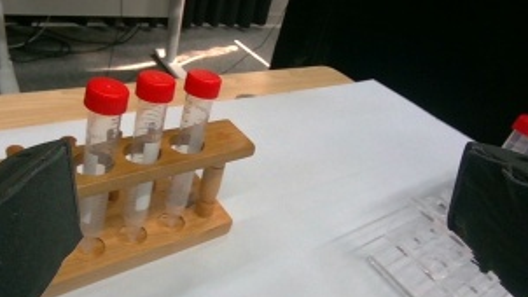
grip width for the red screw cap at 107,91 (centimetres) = 1.9
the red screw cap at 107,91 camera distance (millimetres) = 184
